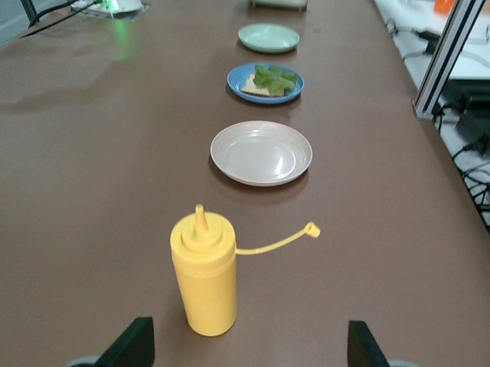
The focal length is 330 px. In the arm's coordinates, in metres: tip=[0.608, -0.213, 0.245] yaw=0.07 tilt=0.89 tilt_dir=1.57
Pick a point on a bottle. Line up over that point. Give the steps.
Bottle: pixel (203, 274)
Going straight down, the gripper lands: below the picture
Offset right in the picture: about -0.045 m
Offset up in the picture: about 0.097 m
Picture right, in the arm's axes = (cos(yaw), sin(yaw)) = (cos(0.07), sin(0.07)) = (0.998, 0.070)
Picture up, in the arm's axes = (-sin(yaw), cos(yaw)) = (-0.070, 0.998)
Move = offset right * picture right + offset up * picture up = -0.045 * (0.998, 0.070) + 0.097 * (-0.070, 0.998) = (-0.052, 0.094) m
New position = tip + move = (0.608, -0.213) + (-0.052, 0.094) = (0.556, -0.119) m
Distance to move = sqrt((-0.052)^2 + 0.094^2) = 0.107 m
Lined up already (within 0.02 m)? 0.107 >= 0.02, so no
